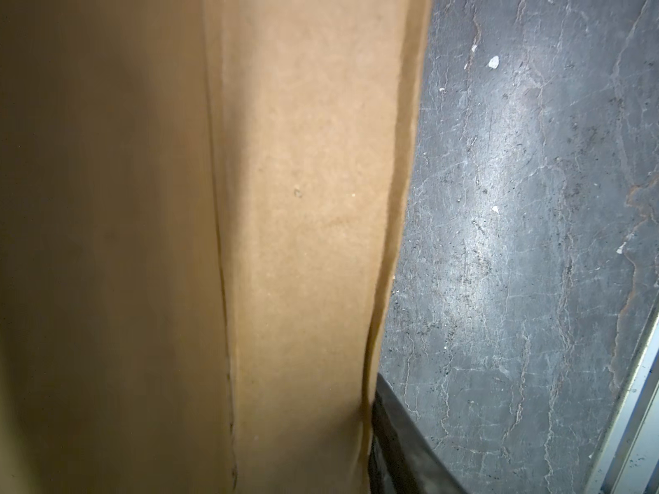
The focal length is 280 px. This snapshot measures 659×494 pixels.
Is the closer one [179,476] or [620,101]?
[179,476]

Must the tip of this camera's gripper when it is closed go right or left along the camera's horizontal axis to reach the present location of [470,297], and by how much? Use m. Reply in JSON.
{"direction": "right", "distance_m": 0.124}

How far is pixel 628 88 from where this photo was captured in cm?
20.4

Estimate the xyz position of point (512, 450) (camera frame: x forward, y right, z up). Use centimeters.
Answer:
(26.6, 15.8, -16.5)

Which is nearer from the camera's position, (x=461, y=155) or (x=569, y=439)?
(x=461, y=155)

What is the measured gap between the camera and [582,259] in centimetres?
22.9

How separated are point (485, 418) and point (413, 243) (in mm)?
160

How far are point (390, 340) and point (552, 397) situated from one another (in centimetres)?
13.6

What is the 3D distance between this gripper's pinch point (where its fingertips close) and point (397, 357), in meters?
0.180

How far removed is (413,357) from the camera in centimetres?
25.5

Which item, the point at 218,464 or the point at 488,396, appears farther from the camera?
the point at 488,396

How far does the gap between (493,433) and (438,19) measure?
0.318 metres

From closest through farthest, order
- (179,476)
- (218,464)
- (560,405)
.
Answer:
(218,464) → (179,476) → (560,405)

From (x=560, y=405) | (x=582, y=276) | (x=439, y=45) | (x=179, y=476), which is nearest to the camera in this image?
(x=179, y=476)

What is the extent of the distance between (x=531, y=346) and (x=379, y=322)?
0.232 meters

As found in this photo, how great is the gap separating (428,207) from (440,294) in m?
0.069

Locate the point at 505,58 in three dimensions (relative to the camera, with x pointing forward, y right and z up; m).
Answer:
(0.204, 0.124, 0.126)

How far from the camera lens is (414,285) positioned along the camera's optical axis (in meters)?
0.242

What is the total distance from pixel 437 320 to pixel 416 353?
0.109 feet

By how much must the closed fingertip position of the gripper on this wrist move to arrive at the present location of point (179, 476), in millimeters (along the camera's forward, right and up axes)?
(78, -86, -89)

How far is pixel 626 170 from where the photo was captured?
0.215m

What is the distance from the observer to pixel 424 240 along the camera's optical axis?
0.234 metres

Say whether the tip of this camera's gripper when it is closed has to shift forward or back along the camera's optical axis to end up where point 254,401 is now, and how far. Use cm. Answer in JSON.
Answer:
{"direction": "back", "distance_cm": 2.0}

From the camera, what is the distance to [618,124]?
209mm

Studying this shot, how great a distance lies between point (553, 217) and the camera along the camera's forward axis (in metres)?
0.224

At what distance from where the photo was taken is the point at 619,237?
0.735ft

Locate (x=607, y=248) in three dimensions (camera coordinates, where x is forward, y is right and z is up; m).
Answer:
(0.226, 0.205, -0.001)
